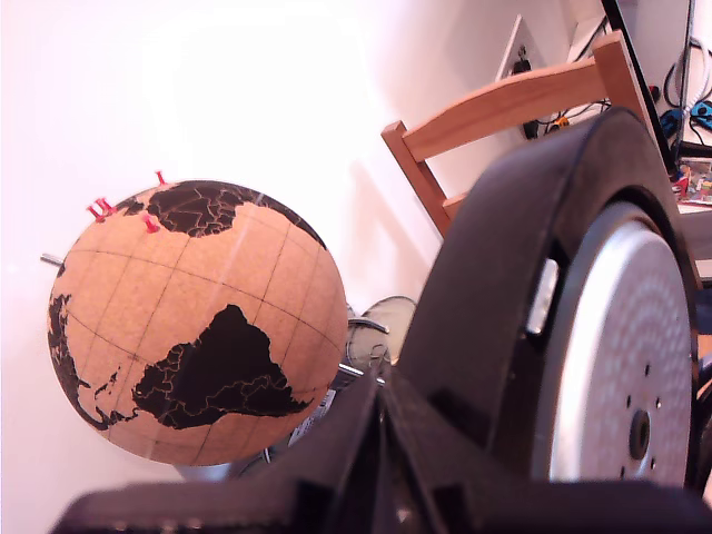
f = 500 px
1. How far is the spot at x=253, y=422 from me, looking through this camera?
The camera is 372 mm from the spot at x=253, y=422.
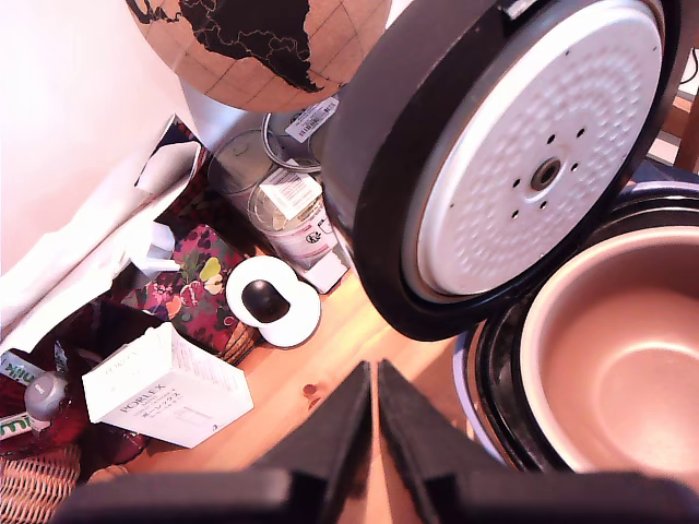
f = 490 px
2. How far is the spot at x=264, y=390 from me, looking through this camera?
The camera is 572 mm from the spot at x=264, y=390.
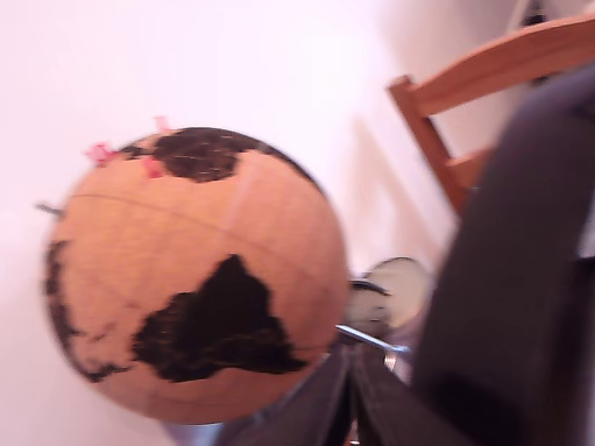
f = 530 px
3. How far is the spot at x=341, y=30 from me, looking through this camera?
The camera is 770 mm from the spot at x=341, y=30.
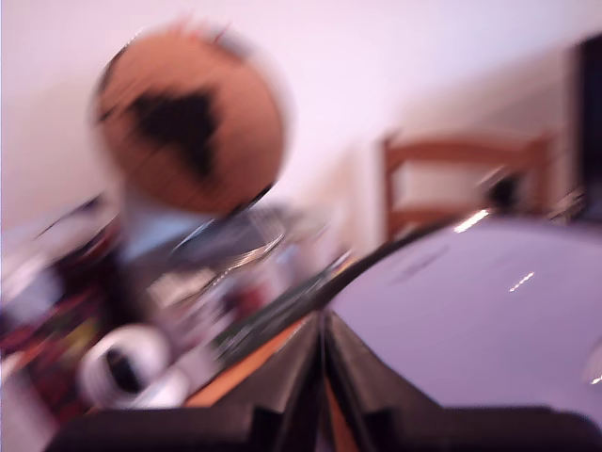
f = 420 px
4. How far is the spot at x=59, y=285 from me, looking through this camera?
The camera is 467 mm from the spot at x=59, y=285.
